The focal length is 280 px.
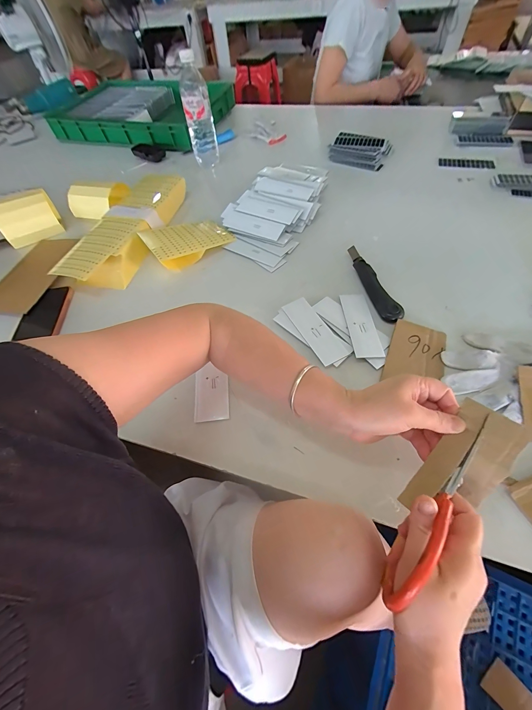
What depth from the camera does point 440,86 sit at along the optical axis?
1.229 m

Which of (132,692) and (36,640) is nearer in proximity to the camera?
(36,640)

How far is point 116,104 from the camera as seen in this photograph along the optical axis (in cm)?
96.9

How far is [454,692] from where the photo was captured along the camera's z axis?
0.195 meters

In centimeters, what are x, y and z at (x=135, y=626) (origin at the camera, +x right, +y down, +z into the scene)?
(-9.7, 20.1, 20.8)

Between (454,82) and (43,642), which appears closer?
(43,642)

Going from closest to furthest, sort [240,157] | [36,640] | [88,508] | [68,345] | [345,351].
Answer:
[36,640]
[88,508]
[68,345]
[345,351]
[240,157]

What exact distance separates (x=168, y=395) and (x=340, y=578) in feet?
1.008

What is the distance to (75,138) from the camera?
98.3cm

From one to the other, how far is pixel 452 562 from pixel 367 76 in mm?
1452

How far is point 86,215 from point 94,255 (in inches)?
8.61

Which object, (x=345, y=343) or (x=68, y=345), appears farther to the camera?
(x=345, y=343)

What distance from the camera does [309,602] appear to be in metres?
0.253

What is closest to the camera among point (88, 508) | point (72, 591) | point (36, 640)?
point (36, 640)

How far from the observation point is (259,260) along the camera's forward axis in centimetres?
56.6

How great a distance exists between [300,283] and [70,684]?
51.4 cm

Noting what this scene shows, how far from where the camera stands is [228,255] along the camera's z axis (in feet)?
1.919

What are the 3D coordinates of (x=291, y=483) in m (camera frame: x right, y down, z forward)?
(0.032, 0.158, 0.345)

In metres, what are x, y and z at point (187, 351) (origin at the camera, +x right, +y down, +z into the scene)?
(-0.084, -0.003, 0.299)

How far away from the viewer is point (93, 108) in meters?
1.007

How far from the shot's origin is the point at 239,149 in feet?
2.789

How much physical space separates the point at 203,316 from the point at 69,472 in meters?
0.201

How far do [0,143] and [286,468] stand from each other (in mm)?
1434
